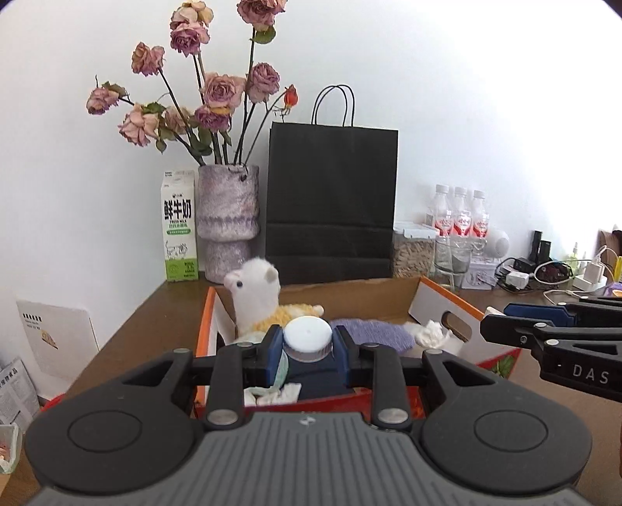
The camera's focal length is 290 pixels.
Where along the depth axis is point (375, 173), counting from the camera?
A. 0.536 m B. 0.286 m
A
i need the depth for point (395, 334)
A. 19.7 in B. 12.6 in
B
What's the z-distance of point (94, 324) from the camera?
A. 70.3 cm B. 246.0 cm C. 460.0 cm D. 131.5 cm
A
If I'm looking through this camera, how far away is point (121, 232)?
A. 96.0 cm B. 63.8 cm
B
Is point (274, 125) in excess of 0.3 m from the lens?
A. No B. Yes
B
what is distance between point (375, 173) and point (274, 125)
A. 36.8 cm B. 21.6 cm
B
